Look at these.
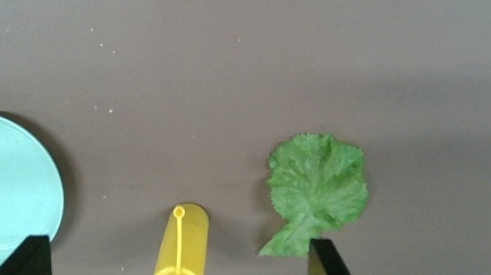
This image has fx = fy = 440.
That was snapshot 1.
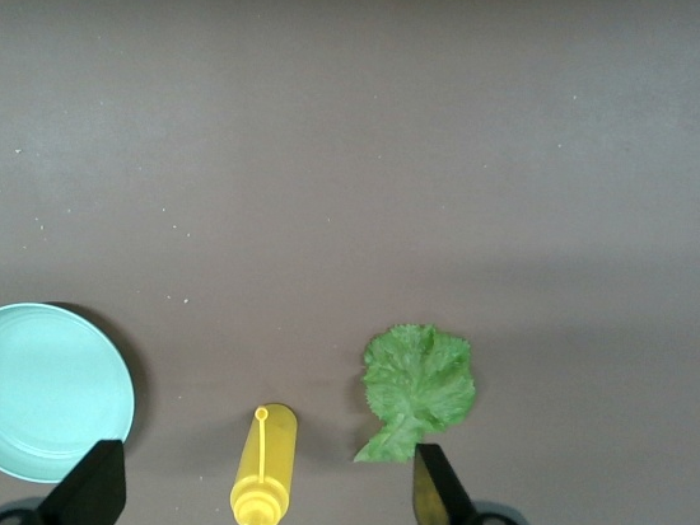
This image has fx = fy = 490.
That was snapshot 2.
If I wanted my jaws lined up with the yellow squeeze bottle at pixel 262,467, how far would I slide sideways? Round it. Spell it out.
left: two centimetres
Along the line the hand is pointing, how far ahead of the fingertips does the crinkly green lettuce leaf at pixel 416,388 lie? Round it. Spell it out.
thirty-three centimetres
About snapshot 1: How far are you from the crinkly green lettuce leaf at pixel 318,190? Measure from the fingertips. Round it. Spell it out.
thirty-seven centimetres
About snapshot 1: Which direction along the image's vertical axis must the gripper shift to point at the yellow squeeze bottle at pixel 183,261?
down
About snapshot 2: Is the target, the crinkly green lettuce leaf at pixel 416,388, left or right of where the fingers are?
right
